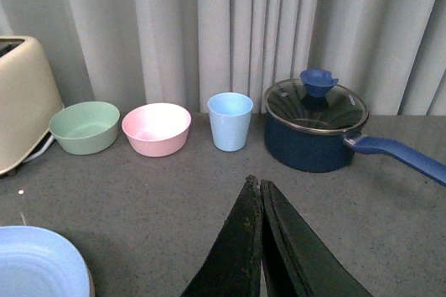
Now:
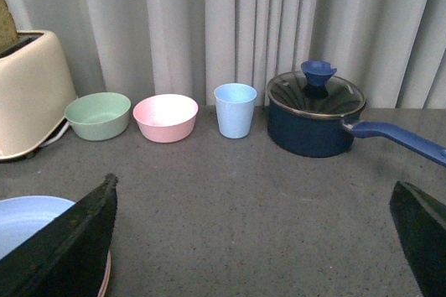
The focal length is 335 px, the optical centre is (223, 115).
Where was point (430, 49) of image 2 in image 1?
[435, 54]
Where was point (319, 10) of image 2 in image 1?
[320, 13]
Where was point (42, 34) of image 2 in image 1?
[23, 41]
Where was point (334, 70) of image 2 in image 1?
[336, 80]
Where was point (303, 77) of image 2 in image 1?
[302, 86]
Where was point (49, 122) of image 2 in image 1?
[32, 135]
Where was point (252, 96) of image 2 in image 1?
[248, 108]
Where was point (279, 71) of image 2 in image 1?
[277, 78]
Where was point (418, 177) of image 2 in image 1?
[423, 194]
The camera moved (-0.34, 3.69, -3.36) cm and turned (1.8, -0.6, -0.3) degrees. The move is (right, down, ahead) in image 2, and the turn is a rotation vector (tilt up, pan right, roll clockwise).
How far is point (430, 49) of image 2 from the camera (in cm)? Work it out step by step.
In image 1: (435, 54)
Lens distortion: small
Without the rotation = (435, 54) rotated by (-1.8, 0.6, 0.3) degrees = (439, 66)
Shift in y = 66 − 49 = 17 px
Pixels from centre = 66 − 115 = -49 px
Depth = (focal length × move down − pixels from centre × move ahead) / shift = (335 × 3.69 − (-49) × (-3.36)) / 17 = (1236.15 − 164.64) / 17 = 1071.51 / 17 = 63.0 cm
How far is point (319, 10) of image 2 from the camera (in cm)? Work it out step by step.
In image 1: (320, 13)
Lens distortion: small
Without the rotation = (320, 13) rotated by (-1.8, 0.6, 0.3) degrees = (323, 25)
Shift in y = 25 − 10 = 15 px
Pixels from centre = 25 − 115 = -90 px
Depth = (focal length × move down − pixels from centre × move ahead) / shift = (335 × 3.69 − (-90) × (-3.36)) / 15 = (1236.15 − 302.4) / 15 = 933.75 / 15 = 62.2 cm
